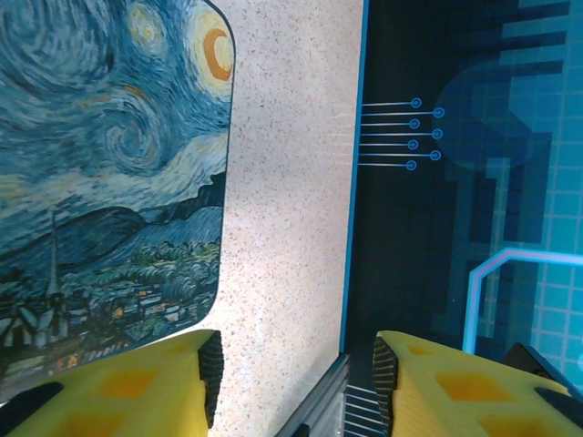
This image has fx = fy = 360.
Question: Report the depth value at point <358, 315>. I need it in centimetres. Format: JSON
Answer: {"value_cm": 67.7}

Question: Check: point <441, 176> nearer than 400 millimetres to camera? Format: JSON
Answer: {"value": false}

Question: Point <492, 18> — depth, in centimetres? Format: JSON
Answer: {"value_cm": 57.2}

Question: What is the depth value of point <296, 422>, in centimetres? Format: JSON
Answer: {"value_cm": 44.7}

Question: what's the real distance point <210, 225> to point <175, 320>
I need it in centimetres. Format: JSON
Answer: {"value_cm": 4.0}

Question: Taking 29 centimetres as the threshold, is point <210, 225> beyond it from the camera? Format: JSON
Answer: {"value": false}

